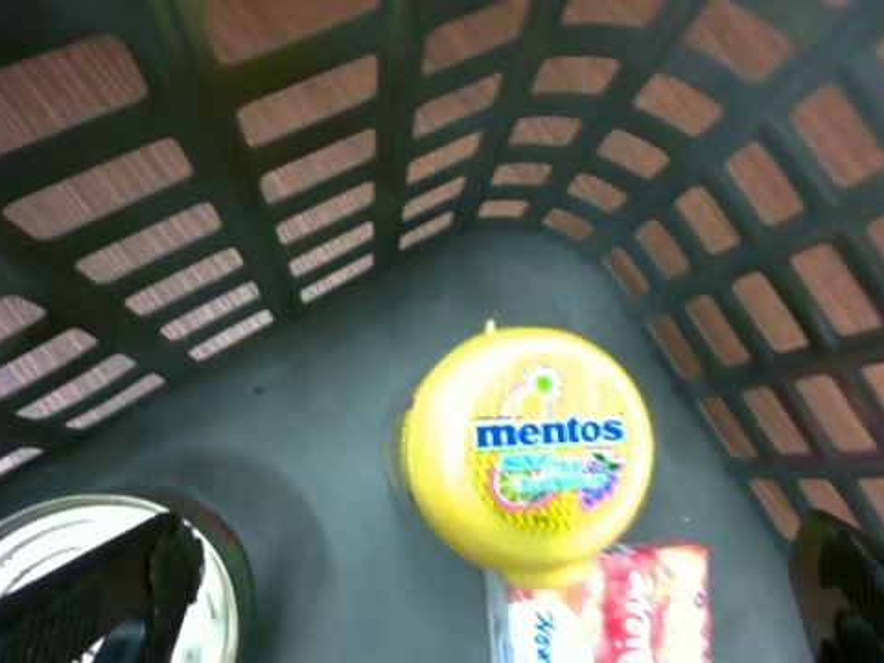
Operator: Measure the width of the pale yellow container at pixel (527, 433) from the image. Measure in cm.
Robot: Edge to edge, the pale yellow container at pixel (527, 433) spans 5.4 centimeters.
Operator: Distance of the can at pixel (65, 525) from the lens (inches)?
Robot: Seen from the camera, the can at pixel (65, 525) lies at a depth of 6.3 inches.
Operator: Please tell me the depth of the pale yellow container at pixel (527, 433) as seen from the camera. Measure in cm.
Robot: In camera coordinates, the pale yellow container at pixel (527, 433) has a depth of 12.7 centimeters.
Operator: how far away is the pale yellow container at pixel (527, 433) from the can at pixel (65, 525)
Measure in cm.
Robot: The vector from the can at pixel (65, 525) to the pale yellow container at pixel (527, 433) has a length of 13.2 centimeters.
